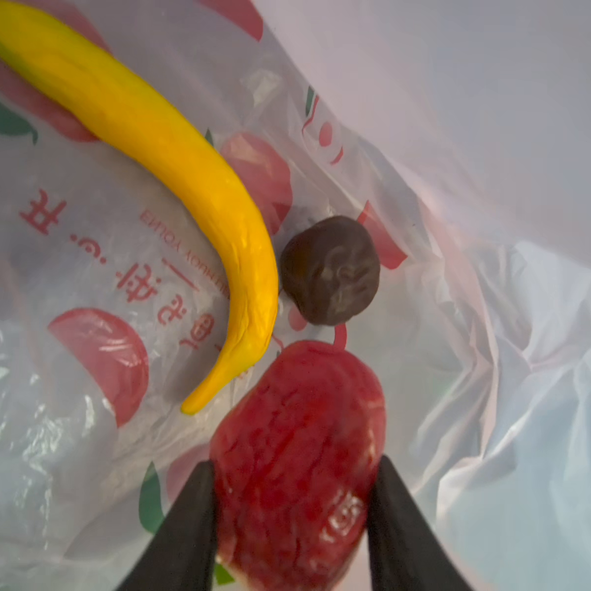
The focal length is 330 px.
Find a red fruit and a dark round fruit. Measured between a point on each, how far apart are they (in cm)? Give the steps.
Red fruit: pixel (298, 461), depth ≈ 7.5 cm
Dark round fruit: pixel (329, 276), depth ≈ 19.4 cm
Offset in the image plane ≈ 5.0 cm
Depth offset = 19.4 - 7.5 = 11.9 cm
Total distance = sqrt(offset in the image plane^2 + depth offset^2) = sqrt(5.0^2 + 11.9^2) = 12.9 cm
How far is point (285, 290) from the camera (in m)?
0.217
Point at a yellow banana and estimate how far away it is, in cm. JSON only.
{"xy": [165, 143], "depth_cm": 14.6}
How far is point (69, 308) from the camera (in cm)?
15.3
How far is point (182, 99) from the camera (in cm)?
17.6
